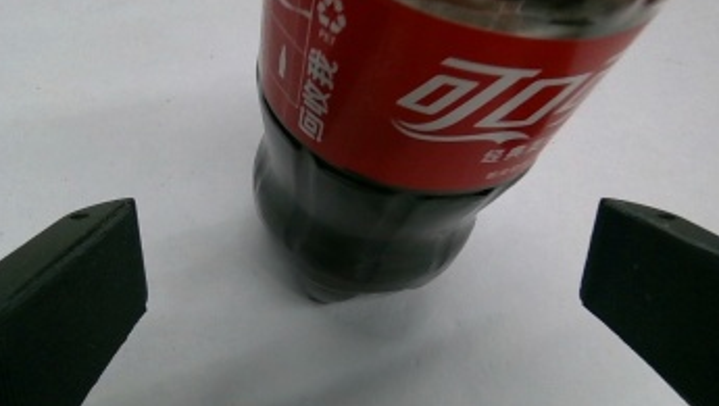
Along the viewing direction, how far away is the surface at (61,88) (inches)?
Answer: 6.2 in
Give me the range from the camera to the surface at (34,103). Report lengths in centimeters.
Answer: 15.1 cm
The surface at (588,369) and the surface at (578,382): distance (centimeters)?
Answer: 0.6 cm
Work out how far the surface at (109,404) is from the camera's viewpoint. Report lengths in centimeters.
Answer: 10.7 cm
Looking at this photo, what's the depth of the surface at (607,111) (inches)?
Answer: 8.4 in
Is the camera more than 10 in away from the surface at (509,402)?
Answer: no
